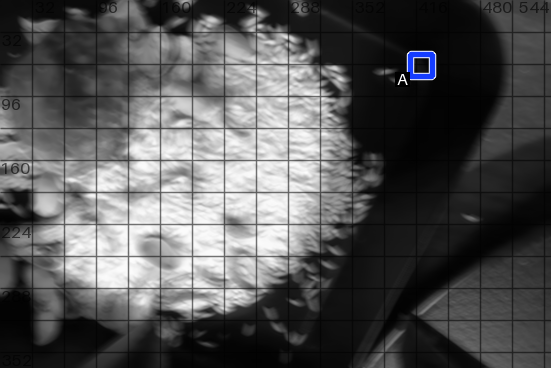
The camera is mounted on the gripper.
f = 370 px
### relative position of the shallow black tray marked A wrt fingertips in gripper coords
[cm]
5.6 cm to the right, 5.6 cm up and 9.1 cm forward

